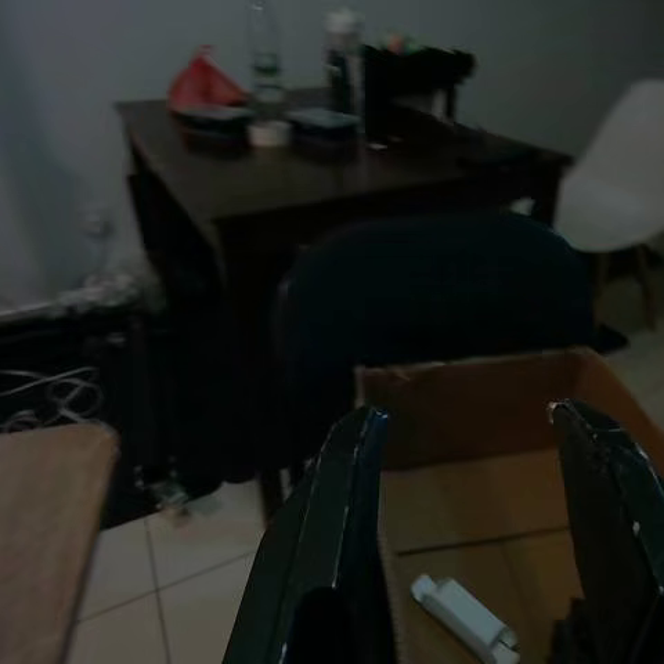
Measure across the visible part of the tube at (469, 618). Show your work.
Actual span: about 4.0 cm
Opposite edges: (454, 635), (482, 604)
Apparent span = sqrt((482 - 454)^2 + (635 - 604)^2) = 42 px
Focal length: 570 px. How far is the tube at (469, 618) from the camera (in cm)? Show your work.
Distance = focal length * actual span / apparent span = 570 * 4.0 / 42 = 54.3 cm
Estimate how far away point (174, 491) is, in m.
1.120
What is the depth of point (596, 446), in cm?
8.5
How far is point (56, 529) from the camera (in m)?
0.320
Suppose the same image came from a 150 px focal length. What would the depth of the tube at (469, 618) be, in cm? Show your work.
Distance = focal length * actual span / apparent span = 150 * 4.0 / 42 = 14.3 cm
